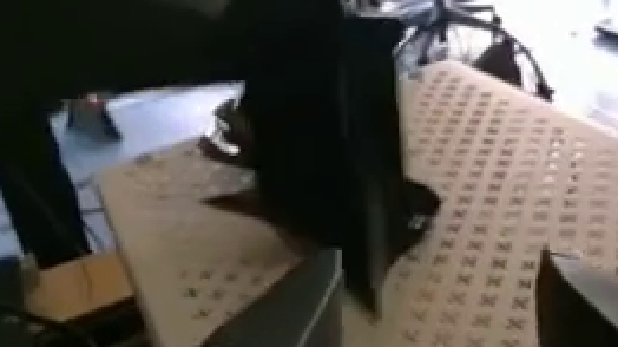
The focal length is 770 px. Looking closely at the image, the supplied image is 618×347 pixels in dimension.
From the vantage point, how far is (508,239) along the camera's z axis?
29.4cm

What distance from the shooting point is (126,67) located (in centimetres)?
18.0

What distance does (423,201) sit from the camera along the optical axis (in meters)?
0.32

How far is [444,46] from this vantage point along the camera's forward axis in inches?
117.67

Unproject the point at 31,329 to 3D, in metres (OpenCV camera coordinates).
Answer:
(-0.179, 0.101, 0.519)

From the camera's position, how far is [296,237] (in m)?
0.31

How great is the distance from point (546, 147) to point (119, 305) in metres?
0.33

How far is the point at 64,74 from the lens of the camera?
0.18 metres

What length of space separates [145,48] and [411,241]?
15.6 centimetres

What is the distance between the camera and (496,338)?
0.25 metres

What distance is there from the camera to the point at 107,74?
181 mm

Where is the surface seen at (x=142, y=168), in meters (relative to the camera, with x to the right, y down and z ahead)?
(-0.086, -0.003, 0.412)

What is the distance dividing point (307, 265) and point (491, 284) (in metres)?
0.19

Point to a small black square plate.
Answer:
(324,126)

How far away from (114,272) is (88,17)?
46.5 centimetres
